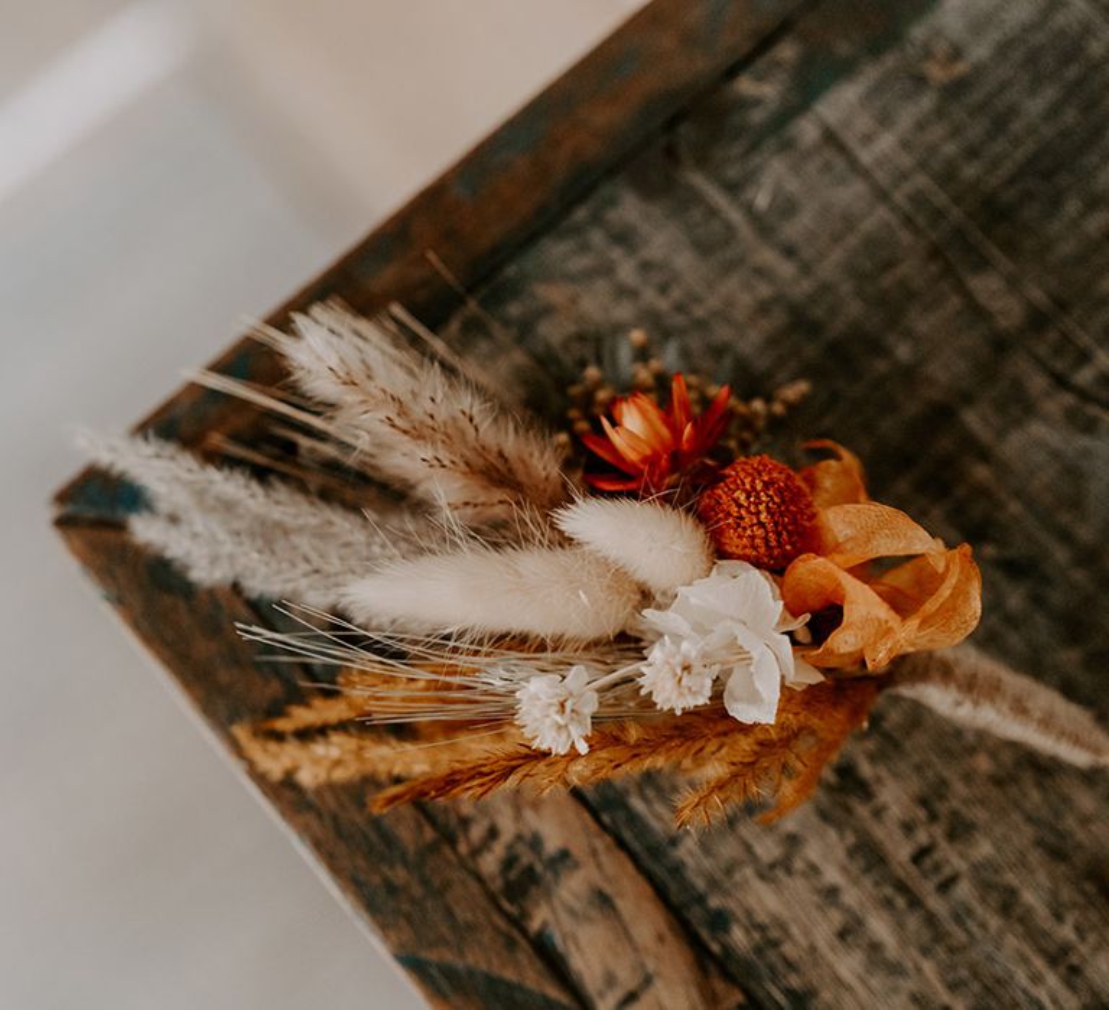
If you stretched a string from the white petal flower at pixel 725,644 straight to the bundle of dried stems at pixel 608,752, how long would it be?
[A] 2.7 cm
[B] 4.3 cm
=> [A]
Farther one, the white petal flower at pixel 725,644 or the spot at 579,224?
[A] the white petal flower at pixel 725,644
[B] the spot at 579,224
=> [B]
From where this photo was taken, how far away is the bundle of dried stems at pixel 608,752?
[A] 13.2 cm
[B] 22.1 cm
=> [B]
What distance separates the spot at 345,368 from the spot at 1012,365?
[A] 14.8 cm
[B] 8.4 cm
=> [A]
